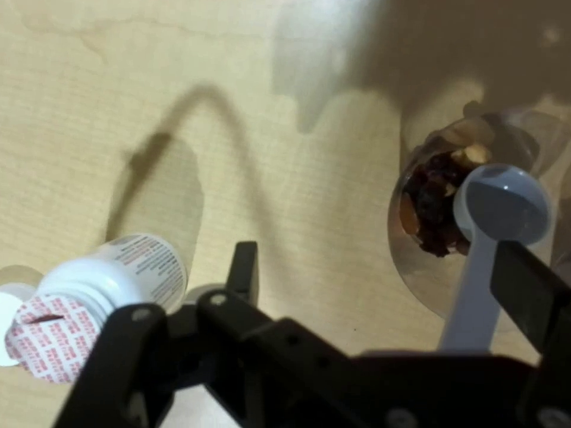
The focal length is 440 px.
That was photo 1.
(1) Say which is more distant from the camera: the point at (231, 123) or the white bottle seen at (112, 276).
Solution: the point at (231, 123)
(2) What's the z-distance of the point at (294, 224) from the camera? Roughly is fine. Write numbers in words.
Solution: twenty-four centimetres
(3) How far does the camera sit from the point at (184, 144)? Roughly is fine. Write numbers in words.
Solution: twenty-four centimetres
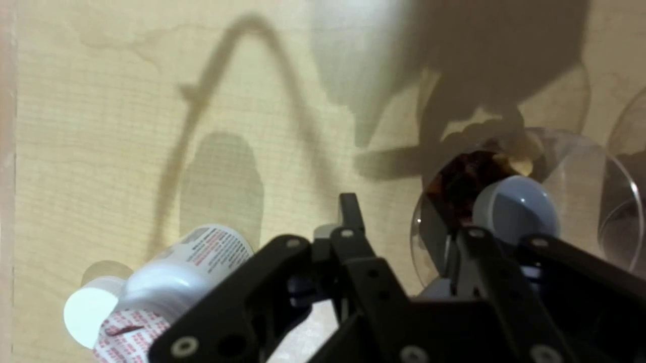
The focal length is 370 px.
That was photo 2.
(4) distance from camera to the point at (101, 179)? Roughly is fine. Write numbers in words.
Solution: twenty-three centimetres
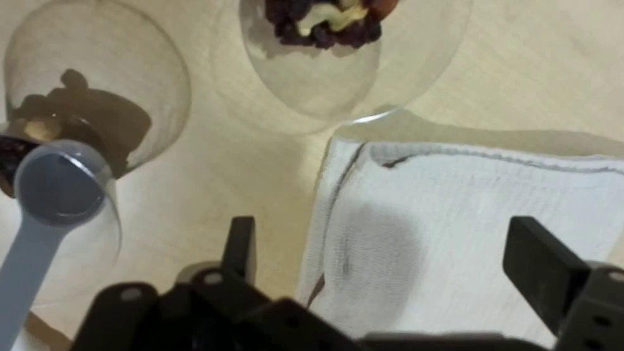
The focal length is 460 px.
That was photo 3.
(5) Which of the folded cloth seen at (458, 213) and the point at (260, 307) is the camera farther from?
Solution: the folded cloth seen at (458, 213)
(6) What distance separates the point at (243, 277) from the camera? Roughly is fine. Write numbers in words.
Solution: twelve centimetres
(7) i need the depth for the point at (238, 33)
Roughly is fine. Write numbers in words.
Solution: twenty-four centimetres
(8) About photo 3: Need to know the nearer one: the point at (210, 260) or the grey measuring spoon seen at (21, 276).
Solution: the grey measuring spoon seen at (21, 276)
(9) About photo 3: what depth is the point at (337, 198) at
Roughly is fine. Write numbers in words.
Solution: twenty-nine centimetres
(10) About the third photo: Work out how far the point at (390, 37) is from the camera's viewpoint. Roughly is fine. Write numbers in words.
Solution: twenty-five centimetres
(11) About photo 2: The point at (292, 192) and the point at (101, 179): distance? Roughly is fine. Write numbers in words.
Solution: twelve centimetres
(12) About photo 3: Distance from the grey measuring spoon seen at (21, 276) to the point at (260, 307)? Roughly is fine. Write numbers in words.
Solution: sixteen centimetres
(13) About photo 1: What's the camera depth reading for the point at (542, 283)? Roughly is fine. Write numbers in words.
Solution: thirteen centimetres
